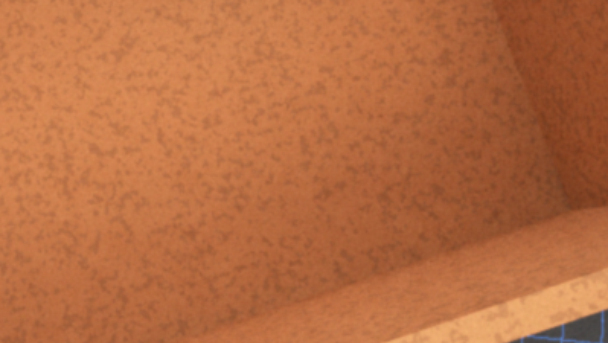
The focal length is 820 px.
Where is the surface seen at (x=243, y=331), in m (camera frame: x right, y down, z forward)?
(-0.031, 0.081, 0.420)

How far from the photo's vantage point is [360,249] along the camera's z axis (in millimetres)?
493

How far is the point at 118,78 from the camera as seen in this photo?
0.483 metres

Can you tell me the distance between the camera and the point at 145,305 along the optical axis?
47.2 cm

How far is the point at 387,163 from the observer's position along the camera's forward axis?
0.500 m

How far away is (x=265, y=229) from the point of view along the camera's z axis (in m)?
0.486

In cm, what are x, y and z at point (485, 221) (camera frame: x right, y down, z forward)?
(10.5, 2.9, 50.5)

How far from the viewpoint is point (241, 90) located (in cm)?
49.2

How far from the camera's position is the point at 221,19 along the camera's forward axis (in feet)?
1.623

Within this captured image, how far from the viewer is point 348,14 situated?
19.92 inches

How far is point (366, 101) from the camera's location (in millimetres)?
502

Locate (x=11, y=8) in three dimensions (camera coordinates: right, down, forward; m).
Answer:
(-0.176, -0.099, 0.477)
